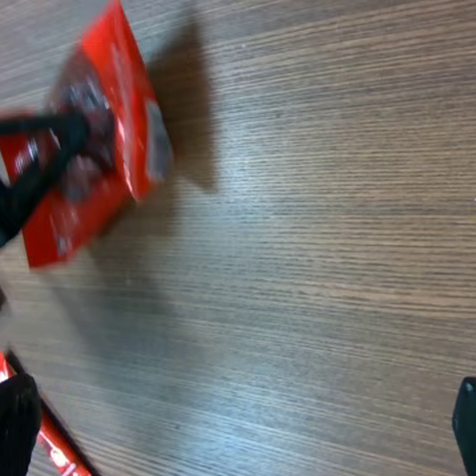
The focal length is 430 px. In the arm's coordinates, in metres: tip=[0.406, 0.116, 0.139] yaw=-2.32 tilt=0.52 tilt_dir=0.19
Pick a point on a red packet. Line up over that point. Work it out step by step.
Red packet: at (122, 164)
Spot straight below the gripper: (367, 272)
Error right in the picture ≈ -0.131 m
Error up in the picture ≈ 0.057 m
Picture right, in the arm's axes = (cos(yaw), sin(yaw)) = (cos(-2.32), sin(-2.32)) = (-0.681, -0.732)
Picture up, in the arm's axes = (-sin(yaw), cos(yaw)) = (0.732, -0.681)
Move = error right × picture right + error up × picture up = -0.131 × (-0.681, -0.732) + 0.057 × (0.732, -0.681) = (0.131, 0.057) m
Target = tip + move = (0.406, 0.116) + (0.131, 0.057) = (0.537, 0.173) m
Distance to move = √(0.131² + 0.057²) = 0.143 m
Lined up already (within 0.02 m)? 0.143 ≥ 0.02, so no
